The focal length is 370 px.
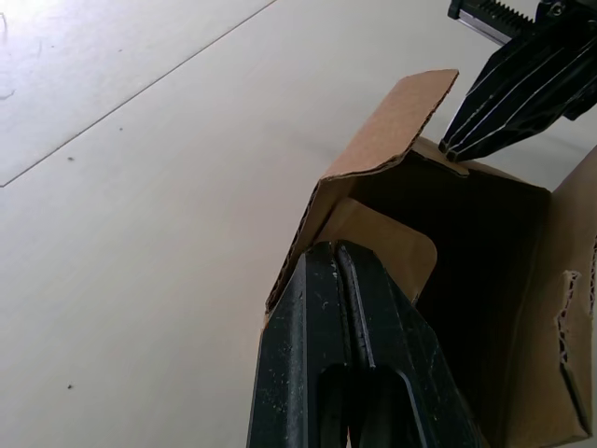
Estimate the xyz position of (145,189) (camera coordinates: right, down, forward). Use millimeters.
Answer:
(-81, -17, 196)

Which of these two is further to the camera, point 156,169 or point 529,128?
point 156,169

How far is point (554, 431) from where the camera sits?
0.228ft

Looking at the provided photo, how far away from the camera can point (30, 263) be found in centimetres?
16.5

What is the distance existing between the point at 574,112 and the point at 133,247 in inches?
8.16

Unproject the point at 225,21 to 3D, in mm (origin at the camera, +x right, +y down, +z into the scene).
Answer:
(-59, -165, 303)

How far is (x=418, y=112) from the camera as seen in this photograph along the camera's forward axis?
0.298 ft

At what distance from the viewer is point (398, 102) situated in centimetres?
10.4

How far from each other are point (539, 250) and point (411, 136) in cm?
7.4

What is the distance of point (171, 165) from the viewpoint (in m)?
0.208

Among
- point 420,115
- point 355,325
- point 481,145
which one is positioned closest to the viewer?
point 355,325

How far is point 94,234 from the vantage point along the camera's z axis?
17.7 centimetres

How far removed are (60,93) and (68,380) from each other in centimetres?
17.8

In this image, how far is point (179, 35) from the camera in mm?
282

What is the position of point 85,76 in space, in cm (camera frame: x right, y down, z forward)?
(-13.9, -9.6, 24.1)

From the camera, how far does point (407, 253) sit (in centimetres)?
10.1

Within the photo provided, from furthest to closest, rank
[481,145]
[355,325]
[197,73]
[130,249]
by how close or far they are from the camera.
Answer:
[197,73] → [130,249] → [481,145] → [355,325]

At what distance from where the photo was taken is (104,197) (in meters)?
0.190

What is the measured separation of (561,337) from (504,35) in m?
0.143

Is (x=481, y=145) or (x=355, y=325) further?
(x=481, y=145)

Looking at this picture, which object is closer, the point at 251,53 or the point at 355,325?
the point at 355,325

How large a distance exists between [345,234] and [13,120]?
21.7cm

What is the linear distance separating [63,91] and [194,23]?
119 mm
